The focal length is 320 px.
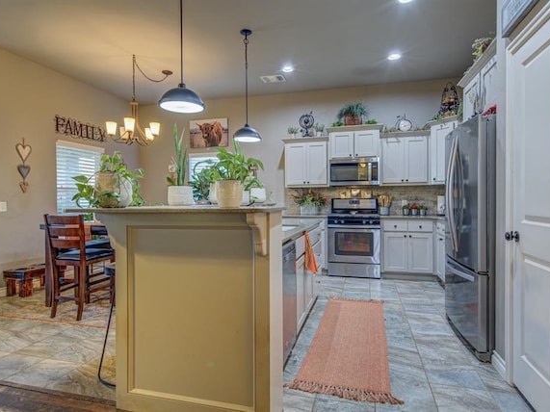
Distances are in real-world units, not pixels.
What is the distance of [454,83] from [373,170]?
194 centimetres

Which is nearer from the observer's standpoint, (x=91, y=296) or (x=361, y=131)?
(x=91, y=296)

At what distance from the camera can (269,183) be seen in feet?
19.9

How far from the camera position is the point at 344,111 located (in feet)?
17.6

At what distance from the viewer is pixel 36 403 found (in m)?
1.90

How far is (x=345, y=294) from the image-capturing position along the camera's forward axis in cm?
408

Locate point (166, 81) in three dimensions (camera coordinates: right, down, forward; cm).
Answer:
(-177, -202, 520)

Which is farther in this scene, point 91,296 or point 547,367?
point 91,296

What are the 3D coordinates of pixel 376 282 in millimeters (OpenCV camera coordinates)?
(1486, 1126, 4676)

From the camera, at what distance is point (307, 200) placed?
5.71 meters

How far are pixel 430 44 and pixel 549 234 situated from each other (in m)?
3.23

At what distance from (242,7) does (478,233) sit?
2956mm

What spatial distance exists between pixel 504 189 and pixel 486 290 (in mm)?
746

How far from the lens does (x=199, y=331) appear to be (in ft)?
5.50

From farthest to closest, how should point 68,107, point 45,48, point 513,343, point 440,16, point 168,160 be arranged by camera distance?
point 168,160, point 68,107, point 45,48, point 440,16, point 513,343

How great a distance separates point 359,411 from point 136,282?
145cm

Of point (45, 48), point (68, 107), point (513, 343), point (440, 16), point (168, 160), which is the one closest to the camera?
point (513, 343)

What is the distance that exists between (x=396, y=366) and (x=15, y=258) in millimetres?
4748

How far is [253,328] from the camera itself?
5.20 ft

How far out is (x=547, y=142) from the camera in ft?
5.48

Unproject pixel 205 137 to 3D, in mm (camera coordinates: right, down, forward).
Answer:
(-1370, -1360, 6328)

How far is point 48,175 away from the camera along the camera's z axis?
4680 millimetres

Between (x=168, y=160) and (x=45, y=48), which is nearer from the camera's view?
(x=45, y=48)
